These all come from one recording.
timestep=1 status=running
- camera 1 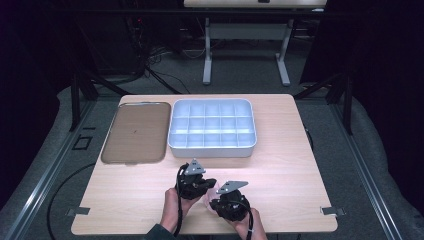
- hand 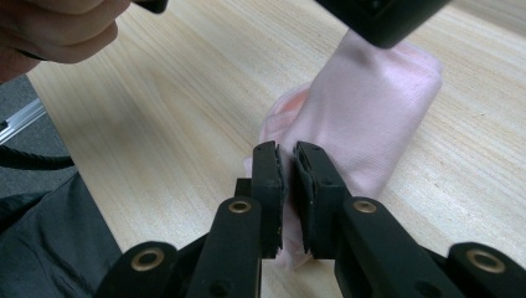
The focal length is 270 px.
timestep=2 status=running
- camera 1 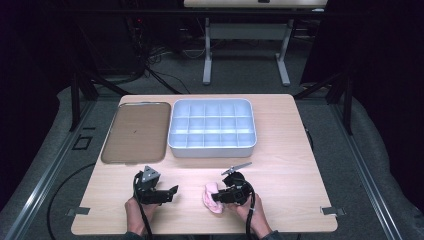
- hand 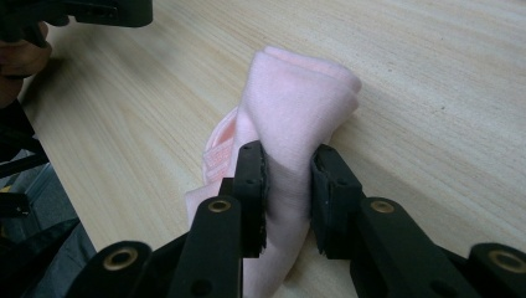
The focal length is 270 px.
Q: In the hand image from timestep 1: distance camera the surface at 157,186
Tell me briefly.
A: Maybe 14cm.
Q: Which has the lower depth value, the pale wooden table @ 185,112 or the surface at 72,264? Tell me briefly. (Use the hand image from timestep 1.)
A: Should be the pale wooden table @ 185,112.
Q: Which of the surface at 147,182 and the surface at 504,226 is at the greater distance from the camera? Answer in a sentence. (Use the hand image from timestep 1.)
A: My answer is the surface at 147,182.
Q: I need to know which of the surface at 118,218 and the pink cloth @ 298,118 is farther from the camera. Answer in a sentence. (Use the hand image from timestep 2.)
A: The surface at 118,218 is further.
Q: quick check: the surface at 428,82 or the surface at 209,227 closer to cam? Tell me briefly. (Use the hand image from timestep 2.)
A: the surface at 209,227
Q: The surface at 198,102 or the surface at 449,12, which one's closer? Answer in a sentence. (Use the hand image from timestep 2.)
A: Pretty sure it's the surface at 449,12.
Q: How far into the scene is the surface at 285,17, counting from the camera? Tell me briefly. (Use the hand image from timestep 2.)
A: Somewhere near 14cm.
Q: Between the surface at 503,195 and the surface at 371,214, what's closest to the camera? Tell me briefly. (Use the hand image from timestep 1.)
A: The surface at 371,214, I think.
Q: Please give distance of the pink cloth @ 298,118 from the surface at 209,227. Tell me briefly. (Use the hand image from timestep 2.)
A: About 5cm.
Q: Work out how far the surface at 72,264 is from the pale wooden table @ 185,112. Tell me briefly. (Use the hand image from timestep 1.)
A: Somewhere around 17cm.
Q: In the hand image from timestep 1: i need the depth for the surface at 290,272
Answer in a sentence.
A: I'd say 11cm.
